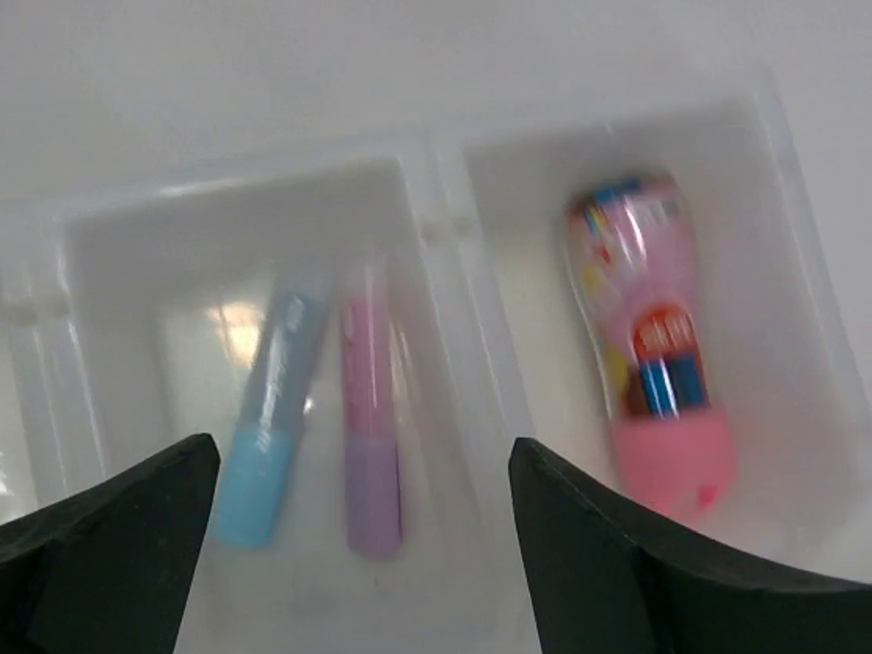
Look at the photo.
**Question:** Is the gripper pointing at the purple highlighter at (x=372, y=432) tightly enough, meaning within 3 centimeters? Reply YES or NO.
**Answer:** NO

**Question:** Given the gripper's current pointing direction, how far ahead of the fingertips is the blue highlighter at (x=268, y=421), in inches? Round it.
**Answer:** 2 inches ahead.

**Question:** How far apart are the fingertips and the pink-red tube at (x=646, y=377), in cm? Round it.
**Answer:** About 13 centimeters from the pink-red tube at (x=646, y=377).

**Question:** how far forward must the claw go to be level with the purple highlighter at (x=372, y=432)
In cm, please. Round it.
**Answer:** 5 centimeters ahead.

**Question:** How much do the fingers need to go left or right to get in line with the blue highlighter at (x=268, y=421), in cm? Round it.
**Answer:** Should be 4 centimeters to the left.

